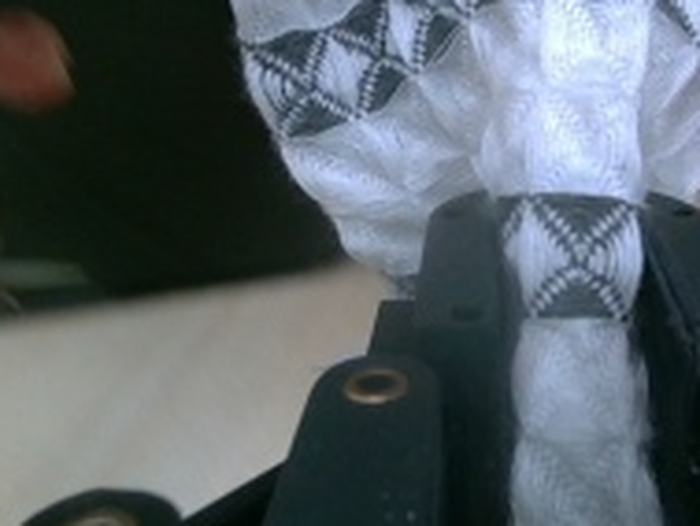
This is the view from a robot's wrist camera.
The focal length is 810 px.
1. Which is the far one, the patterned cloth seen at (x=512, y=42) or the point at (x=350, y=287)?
point at (x=350, y=287)
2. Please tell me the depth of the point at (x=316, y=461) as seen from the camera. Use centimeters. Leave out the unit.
6.3
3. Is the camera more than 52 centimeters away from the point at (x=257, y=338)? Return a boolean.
false
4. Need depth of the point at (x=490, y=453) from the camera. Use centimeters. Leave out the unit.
7.6
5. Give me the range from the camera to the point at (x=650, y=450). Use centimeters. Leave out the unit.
7.8
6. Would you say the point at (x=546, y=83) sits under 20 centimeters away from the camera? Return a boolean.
true
